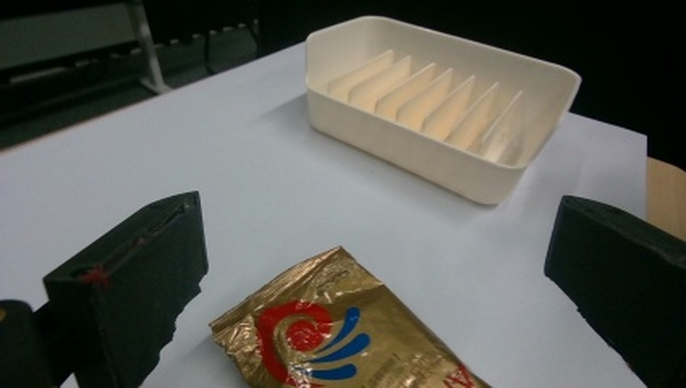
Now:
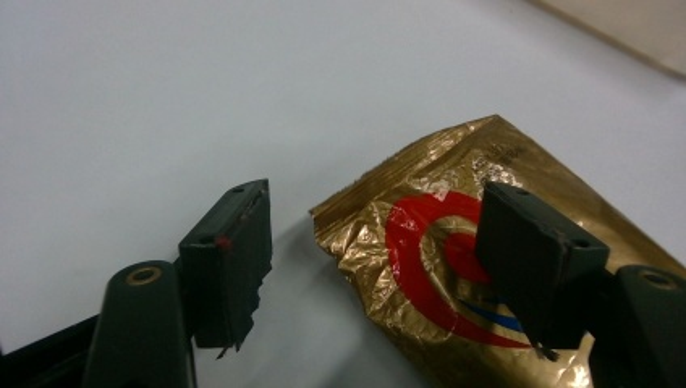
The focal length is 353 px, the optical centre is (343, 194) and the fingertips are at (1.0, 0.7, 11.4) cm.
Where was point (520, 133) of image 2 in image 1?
[352, 258]
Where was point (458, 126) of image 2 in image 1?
[315, 257]
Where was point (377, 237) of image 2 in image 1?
[252, 334]
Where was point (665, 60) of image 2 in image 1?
[468, 196]
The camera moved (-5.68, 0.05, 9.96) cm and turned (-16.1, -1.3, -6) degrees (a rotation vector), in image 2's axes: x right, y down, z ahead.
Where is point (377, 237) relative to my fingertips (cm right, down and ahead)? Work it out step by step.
In image 1: (252, 334)
Lens distortion: small
With the camera's turn undone = (252, 334) rotated by (16.1, 1.3, 6) degrees = (258, 219)
Disparity in x = 258 − 377 = -119 px
Pixels from centre = 258 − 343 = -85 px
Depth = (focal length × move right − pixels from centre × move ahead) ÷ disparity = (353 × (-5.68) − (-85) × 9.96) ÷ (-119) = (-2005.04 − (-846.6)) ÷ (-119) = -1158.44 ÷ (-119) = 9.7 cm
Right of the camera = (x − centre x) × depth ÷ focal length = (377 − 343) × 9.7 ÷ 353 = 0.9 cm
Down from the camera = (y − centre y) × depth ÷ focal length = (237 − 194) × 9.7 ÷ 353 = 1.2 cm
Offset = (right, down, depth) − fingertips = (0.9, 1.2, 9.7) − (1.0, 0.7, 11.4) = (-0.1, 0.5, -1.7) cm
Would closing now pinch that exact spot? yes
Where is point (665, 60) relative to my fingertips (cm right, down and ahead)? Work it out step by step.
In image 1: (468, 196)
Lens distortion: small
With the camera's turn undone = (468, 196) rotated by (16.1, 1.3, 6) degrees = (486, 108)
Disparity in x = 486 − 665 = -179 px
Pixels from centre = 486 − 343 = 143 px
Depth = (focal length × move right − pixels from centre × move ahead) ÷ disparity = (353 × (-5.68) − 143 × 9.96) ÷ (-179) = (-2005.04 − 1424.28) ÷ (-179) = -3429.32 ÷ (-179) = 19.2 cm
Right of the camera ≈ 17.7 cm
Down from the camera ≈ -7.4 cm
Offset = (right, down, depth) − fingertips = (17.7, -7.4, 19.2) − (1.0, 0.7, 11.4) = (16.7, -8.1, 7.8) cm
Would closing now pinch that exact spot? no
